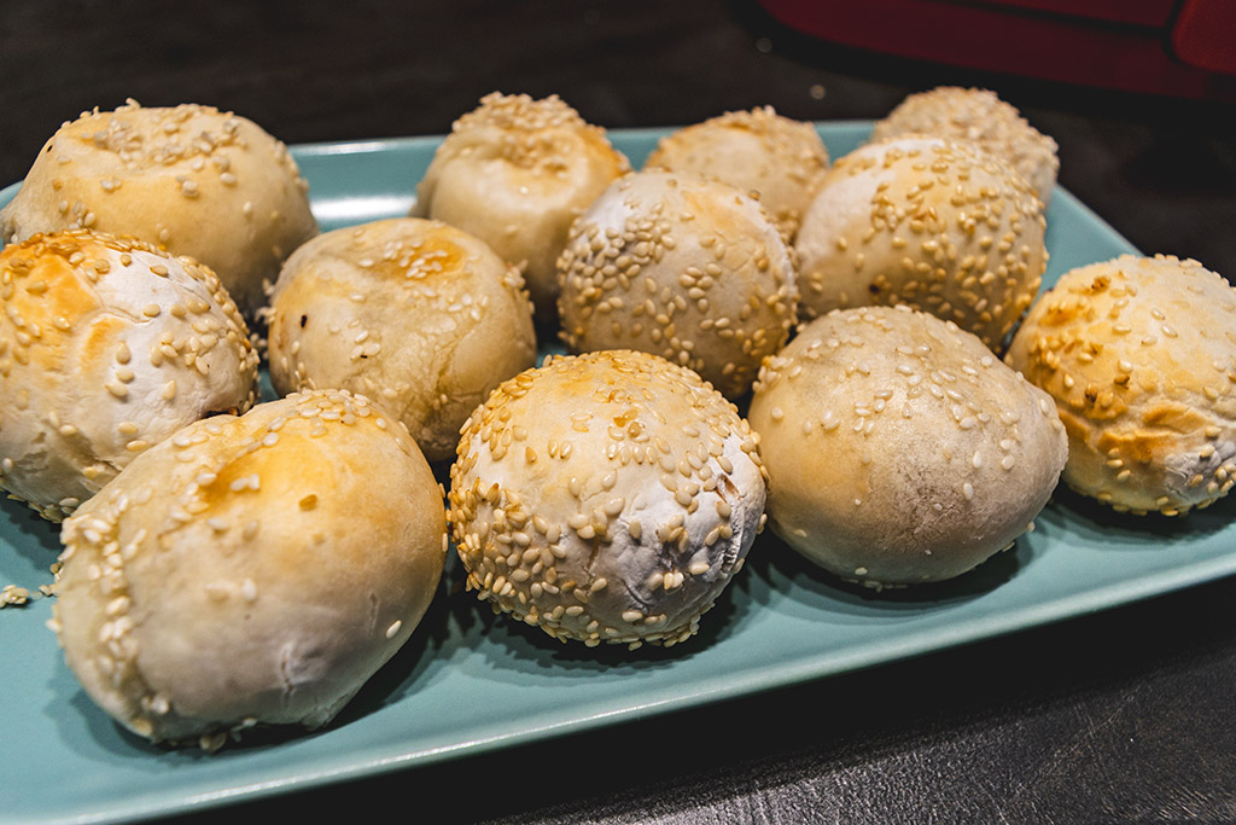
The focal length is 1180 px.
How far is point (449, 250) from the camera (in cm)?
23.2
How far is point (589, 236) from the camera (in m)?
0.236
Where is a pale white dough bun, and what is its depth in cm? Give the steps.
Location: (250, 569)
Edge pixels: (75, 673), (427, 465)
Size in the image = √((427 − 75)² + (673 − 465)²) = 409 px
Real size ≈ 6.2 cm
Distance = focal length × real size / size in the image = 1180 × 6.2 / 409 = 17.9 cm
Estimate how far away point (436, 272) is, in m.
0.227
